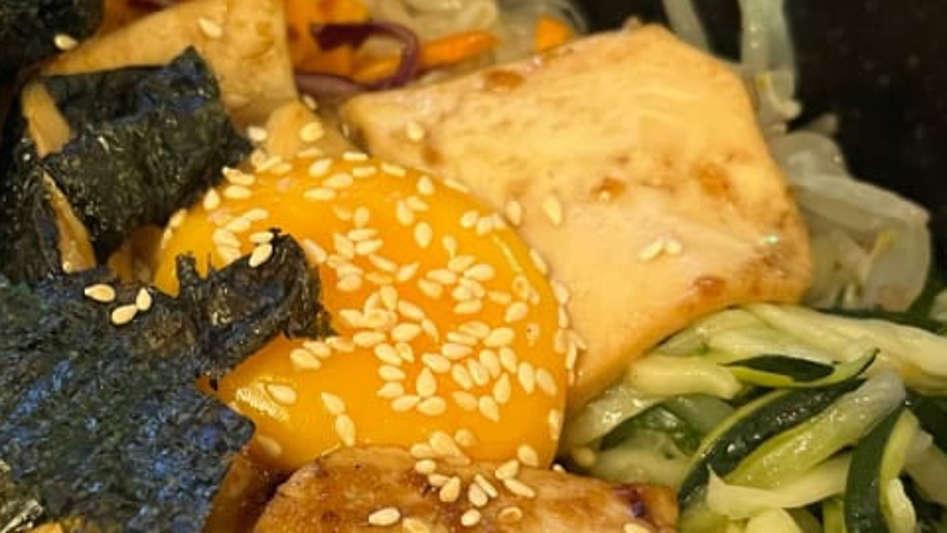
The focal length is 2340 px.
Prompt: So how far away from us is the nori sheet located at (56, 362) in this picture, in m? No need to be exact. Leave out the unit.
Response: 0.24

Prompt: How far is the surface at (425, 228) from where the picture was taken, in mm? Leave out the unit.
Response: 261

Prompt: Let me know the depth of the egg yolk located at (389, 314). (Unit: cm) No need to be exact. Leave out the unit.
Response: 25

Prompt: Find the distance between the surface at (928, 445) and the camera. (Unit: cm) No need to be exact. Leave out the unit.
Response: 25

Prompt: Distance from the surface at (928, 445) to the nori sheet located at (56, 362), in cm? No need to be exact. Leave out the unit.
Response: 9

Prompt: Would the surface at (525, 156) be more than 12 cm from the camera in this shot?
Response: yes

